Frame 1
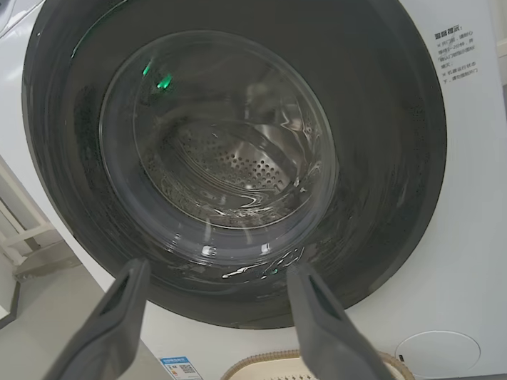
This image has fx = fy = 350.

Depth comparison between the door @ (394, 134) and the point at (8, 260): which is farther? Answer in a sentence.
Of the door @ (394, 134) and the point at (8, 260), the one with the larger depth is the point at (8, 260).
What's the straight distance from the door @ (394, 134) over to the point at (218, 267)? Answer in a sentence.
The straight-line distance between the door @ (394, 134) and the point at (218, 267) is 28.0 centimetres.
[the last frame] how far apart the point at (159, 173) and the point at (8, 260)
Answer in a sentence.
The 3D distance between the point at (159, 173) and the point at (8, 260) comes to 167.0 centimetres.
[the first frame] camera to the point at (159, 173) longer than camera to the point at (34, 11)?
Yes.
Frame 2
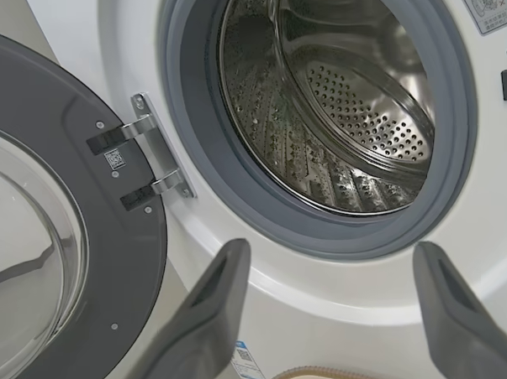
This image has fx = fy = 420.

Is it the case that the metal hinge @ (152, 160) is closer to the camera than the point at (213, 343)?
No.
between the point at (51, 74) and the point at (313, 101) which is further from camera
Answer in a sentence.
Of the point at (51, 74) and the point at (313, 101), the one with the larger depth is the point at (313, 101).
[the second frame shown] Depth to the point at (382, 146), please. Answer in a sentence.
The distance from the camera to the point at (382, 146) is 70.2 centimetres.
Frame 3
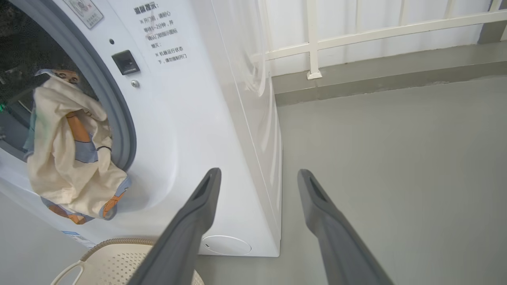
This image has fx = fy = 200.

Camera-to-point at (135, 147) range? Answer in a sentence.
The image puts the point at (135, 147) at a depth of 27.9 centimetres.
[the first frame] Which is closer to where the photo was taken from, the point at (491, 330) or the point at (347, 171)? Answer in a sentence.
Between the point at (347, 171) and the point at (491, 330), the nearer to the camera turns out to be the point at (347, 171).
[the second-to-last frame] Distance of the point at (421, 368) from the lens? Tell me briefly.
The depth of the point at (421, 368) is 43.8 centimetres.
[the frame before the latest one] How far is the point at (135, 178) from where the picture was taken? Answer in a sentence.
The estimated depth of the point at (135, 178) from the camera is 50.2 centimetres.
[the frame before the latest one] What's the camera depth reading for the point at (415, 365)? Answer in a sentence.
The z-distance from the camera to the point at (415, 365) is 44.3 centimetres.
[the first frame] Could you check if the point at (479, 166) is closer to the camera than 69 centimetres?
Yes.
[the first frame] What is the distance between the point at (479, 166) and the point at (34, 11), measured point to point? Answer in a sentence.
The real-world distance between the point at (479, 166) and the point at (34, 11) is approximately 49.5 centimetres.
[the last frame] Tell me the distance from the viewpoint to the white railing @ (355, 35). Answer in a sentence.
Seen from the camera, the white railing @ (355, 35) lies at a depth of 81.9 centimetres.
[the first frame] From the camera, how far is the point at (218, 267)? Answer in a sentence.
Seen from the camera, the point at (218, 267) lies at a depth of 48.7 centimetres.
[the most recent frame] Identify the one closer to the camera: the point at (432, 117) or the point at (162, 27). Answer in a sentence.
Of the point at (432, 117) and the point at (162, 27), the one in front from the camera's view is the point at (162, 27).
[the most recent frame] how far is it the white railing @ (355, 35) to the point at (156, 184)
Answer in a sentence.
A string stretched from the white railing @ (355, 35) to the point at (156, 184) would measure 94.2 centimetres.
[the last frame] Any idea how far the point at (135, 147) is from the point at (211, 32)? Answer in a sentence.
The Euclidean distance from the point at (135, 147) to the point at (211, 32) measures 20.0 centimetres.
